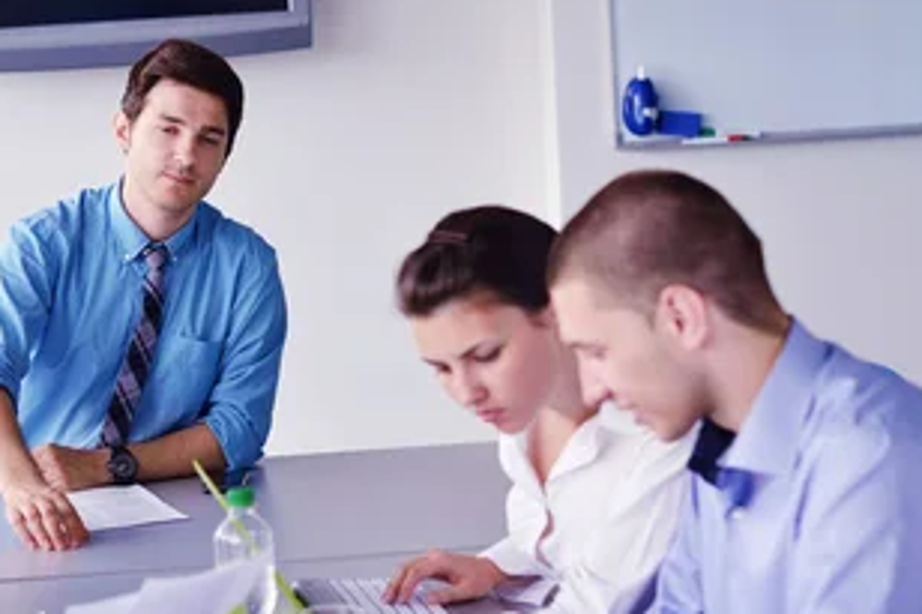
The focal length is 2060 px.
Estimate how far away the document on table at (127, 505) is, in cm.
324.0
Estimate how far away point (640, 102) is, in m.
5.23
